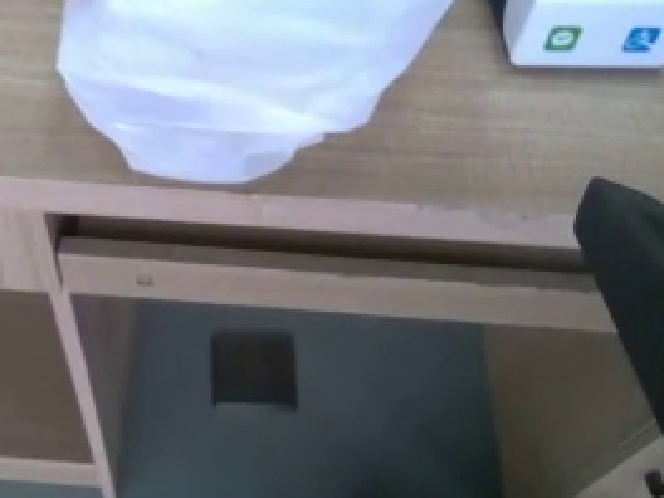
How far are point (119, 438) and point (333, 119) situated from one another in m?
0.739

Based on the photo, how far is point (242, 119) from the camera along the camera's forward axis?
15.03 inches

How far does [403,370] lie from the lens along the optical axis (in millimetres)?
1169

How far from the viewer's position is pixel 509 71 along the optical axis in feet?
1.655

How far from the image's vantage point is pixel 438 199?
44.1 centimetres

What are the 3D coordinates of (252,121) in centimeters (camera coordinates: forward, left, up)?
(38.2, 3.7, 5.8)

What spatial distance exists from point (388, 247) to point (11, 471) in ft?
2.105

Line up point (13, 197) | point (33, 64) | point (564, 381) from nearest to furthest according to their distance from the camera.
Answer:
point (13, 197), point (33, 64), point (564, 381)

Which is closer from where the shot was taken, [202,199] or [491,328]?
[202,199]

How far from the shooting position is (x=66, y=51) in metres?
0.391

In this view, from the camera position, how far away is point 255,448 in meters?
1.070

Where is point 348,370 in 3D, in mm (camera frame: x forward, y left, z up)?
(1154, -19, -168)

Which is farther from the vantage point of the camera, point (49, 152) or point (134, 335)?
point (134, 335)

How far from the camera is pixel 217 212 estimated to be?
1.405ft

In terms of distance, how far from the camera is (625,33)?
0.494m

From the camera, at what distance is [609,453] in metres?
0.834

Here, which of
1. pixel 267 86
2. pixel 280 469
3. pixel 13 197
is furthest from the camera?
pixel 280 469

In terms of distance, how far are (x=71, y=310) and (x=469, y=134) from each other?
302 millimetres

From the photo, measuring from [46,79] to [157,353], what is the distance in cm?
72.4

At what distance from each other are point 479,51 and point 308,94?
17.2cm

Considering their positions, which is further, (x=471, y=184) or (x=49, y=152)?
(x=471, y=184)

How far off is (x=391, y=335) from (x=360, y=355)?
0.178 feet

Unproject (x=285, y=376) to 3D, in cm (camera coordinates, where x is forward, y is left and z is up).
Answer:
(112.2, 6.5, -17.2)
